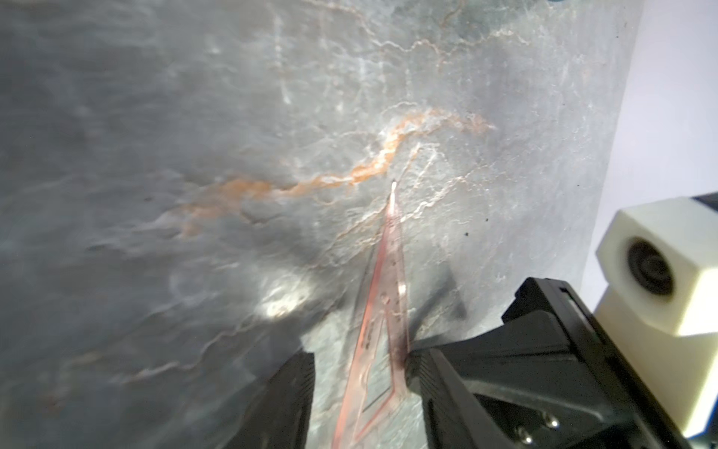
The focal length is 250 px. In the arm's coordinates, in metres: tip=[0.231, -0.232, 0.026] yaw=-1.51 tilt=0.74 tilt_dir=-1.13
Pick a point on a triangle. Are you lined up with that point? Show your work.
Triangle: at (381, 311)
Where the gripper would land if it went straight down: (337, 342)
Error right in the image: about 0.025 m
Error up in the image: about 0.004 m
Image right, in the arm's axes = (cos(yaw), sin(yaw)) = (cos(-1.51), sin(-1.51)) = (0.061, -0.998)
Image up, in the arm's axes = (-sin(yaw), cos(yaw)) = (0.998, 0.061)
Move = error right * image right + error up * image up = 0.025 * (0.061, -0.998) + 0.004 * (0.998, 0.061) = (0.006, -0.025) m
Target = tip + move = (0.231, -0.232) + (0.006, -0.025) = (0.237, -0.257) m
Distance to move = sqrt(0.006^2 + (-0.025)^2) = 0.026 m
Lined up (within 0.02 m)? 0.026 >= 0.02, so no
